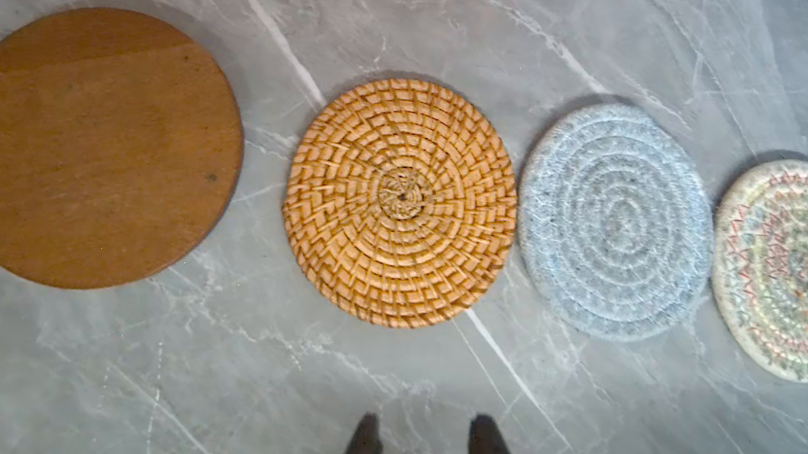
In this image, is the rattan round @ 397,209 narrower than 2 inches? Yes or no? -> No.
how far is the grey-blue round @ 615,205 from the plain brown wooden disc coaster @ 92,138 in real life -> ~9.3 inches.
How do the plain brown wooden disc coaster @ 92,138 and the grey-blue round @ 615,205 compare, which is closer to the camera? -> The plain brown wooden disc coaster.
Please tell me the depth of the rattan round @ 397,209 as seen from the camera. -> ~8.9 inches.
